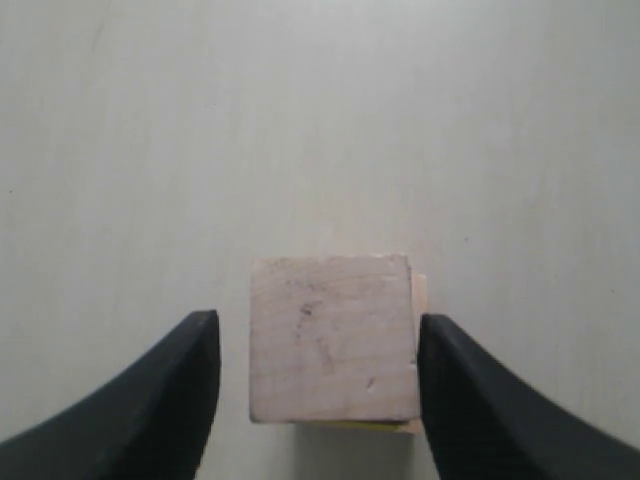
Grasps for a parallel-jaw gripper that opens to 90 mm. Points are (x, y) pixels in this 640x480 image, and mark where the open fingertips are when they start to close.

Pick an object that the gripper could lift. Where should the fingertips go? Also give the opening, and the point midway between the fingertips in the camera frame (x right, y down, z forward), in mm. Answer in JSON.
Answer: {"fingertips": [[235, 345], [448, 343]], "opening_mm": 64, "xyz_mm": [6, 38, 147]}

